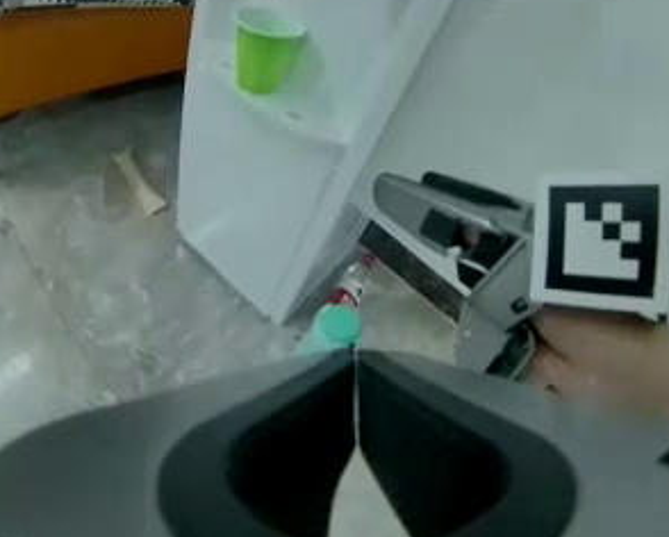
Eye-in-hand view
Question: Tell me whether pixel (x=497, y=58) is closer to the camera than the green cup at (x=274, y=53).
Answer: no

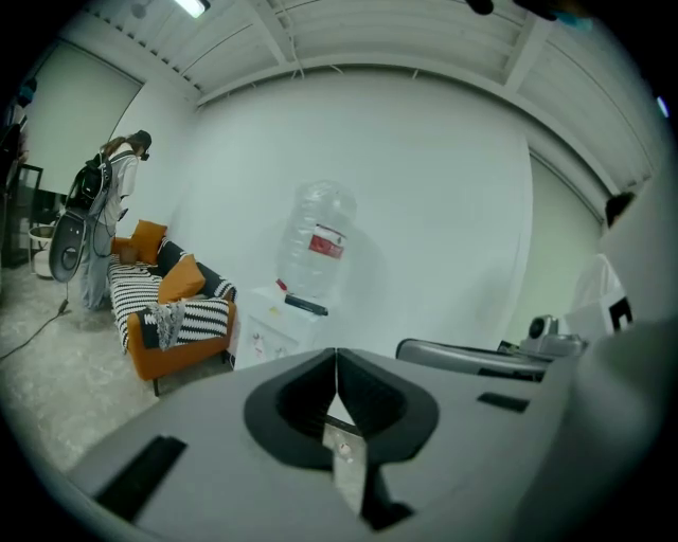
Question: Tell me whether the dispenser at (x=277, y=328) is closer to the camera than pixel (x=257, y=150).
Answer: yes

